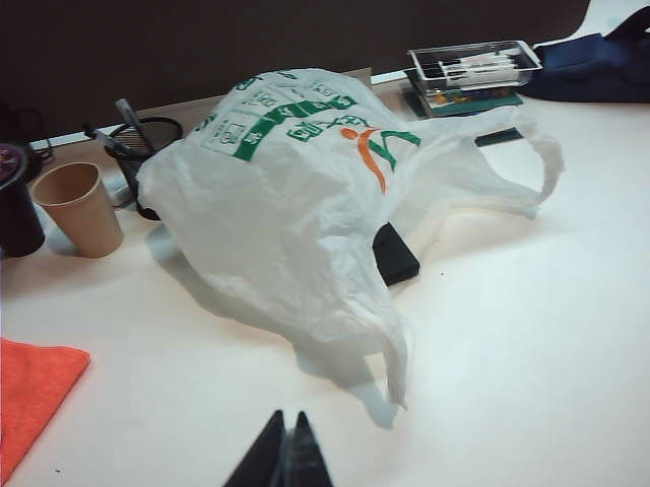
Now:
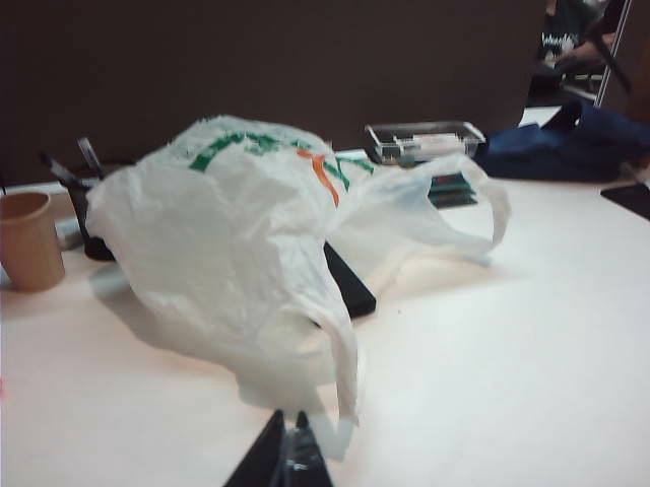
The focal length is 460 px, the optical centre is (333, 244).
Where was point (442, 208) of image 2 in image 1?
[490, 145]
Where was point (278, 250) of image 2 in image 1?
[329, 254]
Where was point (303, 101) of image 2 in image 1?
[338, 24]
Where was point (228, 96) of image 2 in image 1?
[258, 26]
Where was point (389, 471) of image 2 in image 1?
[434, 441]
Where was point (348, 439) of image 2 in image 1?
[397, 411]
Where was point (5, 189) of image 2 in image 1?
[49, 140]
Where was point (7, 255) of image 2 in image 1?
[70, 229]
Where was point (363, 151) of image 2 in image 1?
[404, 75]
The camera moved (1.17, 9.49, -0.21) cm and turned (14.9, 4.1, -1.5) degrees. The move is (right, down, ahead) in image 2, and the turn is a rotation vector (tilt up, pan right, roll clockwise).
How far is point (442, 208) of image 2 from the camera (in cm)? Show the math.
Same point in image 1: (490, 145)
Lens distortion: small
With the camera's turn undone = (490, 145) rotated by (-14.9, -4.1, 1.5) degrees = (452, 270)
Shift in y = 270 - 208 = 62 px
Pixels from centre = 270 - 244 = 26 px
Depth = (focal length * move down - pixels from centre * move ahead) / shift = (460 * 9.49 - 26 * (-0.21)) / 62 = (4365.4 - (-5.46)) / 62 = 4370.86 / 62 = 70.5 cm
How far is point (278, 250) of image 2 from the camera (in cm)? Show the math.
Same point in image 1: (329, 254)
Lens distortion: small
With the camera's turn undone = (329, 254) rotated by (-14.9, -4.1, 1.5) degrees = (293, 377)
Shift in y = 377 - 250 = 127 px
Pixels from centre = 377 - 244 = 133 px
Depth = (focal length * move down - pixels from centre * move ahead) / shift = (460 * 9.49 - 133 * (-0.21)) / 127 = (4365.4 - (-27.93)) / 127 = 4393.33 / 127 = 34.6 cm
